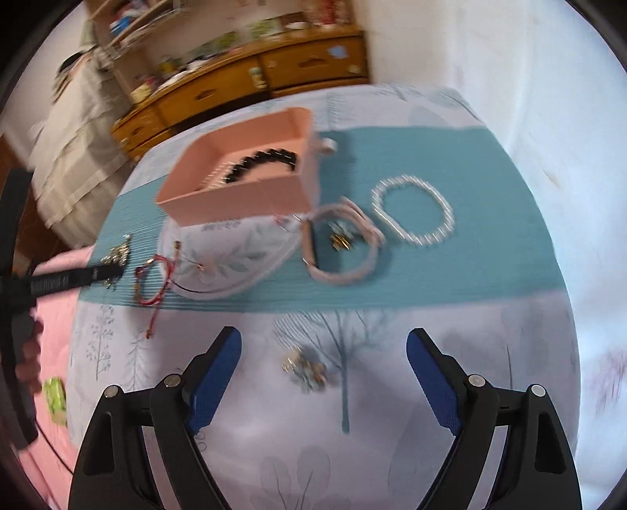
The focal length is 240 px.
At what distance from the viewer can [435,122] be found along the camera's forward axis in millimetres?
244

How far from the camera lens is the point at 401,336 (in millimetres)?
146

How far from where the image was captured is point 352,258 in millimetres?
178

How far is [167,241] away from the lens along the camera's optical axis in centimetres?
23.1

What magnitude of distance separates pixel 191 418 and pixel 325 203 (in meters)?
0.188

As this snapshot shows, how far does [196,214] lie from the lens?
0.216m

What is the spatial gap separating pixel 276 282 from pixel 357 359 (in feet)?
0.271

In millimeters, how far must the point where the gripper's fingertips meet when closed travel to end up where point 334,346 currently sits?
26

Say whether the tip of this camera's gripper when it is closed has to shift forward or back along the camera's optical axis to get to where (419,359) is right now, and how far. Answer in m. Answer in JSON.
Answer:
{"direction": "back", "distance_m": 0.034}

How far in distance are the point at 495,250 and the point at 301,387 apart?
0.178m

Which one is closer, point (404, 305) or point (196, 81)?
point (404, 305)

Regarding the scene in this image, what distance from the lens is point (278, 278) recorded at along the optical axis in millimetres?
182

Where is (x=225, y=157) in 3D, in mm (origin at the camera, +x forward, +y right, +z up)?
(281, -133, 152)

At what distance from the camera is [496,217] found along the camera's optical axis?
169 mm

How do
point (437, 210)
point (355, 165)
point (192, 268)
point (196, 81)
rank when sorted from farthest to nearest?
point (196, 81)
point (355, 165)
point (192, 268)
point (437, 210)

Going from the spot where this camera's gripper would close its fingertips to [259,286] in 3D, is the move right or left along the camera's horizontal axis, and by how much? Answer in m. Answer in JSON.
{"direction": "left", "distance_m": 0.051}

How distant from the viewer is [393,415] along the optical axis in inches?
4.87

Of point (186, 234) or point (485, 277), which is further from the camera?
point (186, 234)

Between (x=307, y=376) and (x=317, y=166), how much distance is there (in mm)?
182

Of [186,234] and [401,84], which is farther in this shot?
[401,84]

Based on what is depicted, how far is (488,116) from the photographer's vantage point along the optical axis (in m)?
0.234

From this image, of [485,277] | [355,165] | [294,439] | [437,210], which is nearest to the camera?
[294,439]

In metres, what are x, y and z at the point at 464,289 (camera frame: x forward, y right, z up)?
(0.150, 0.101, -0.014)

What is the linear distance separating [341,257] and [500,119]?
0.968ft

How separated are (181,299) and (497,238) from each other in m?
0.281

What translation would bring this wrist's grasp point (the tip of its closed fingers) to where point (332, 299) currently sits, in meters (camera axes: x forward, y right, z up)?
(0.037, 0.005, 0.015)

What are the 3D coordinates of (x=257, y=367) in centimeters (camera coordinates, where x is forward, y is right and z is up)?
(15.4, -4.6, -6.8)
